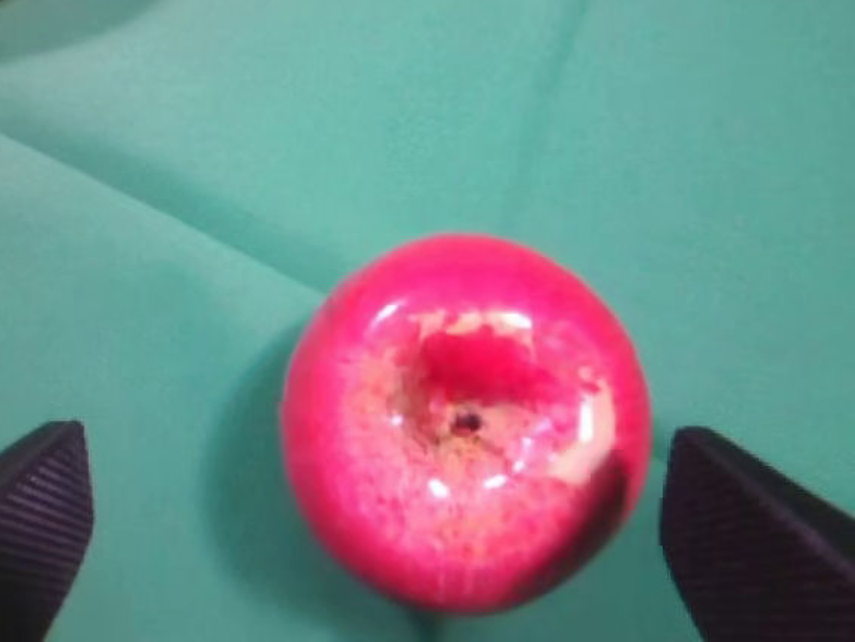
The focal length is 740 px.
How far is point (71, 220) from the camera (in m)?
0.207
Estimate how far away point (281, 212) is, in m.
0.208
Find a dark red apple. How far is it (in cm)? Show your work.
Location: (466, 415)
Edge pixels: (332, 293), (593, 554)
Span in the image = √((593 − 332)² + (554 − 293)²) = 369 px
Physical span ≈ 6.8 cm
Depth = focal length × physical span ÷ span in the image = 740 × 6.8 ÷ 369 = 13.6 cm
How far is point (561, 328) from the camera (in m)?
0.137
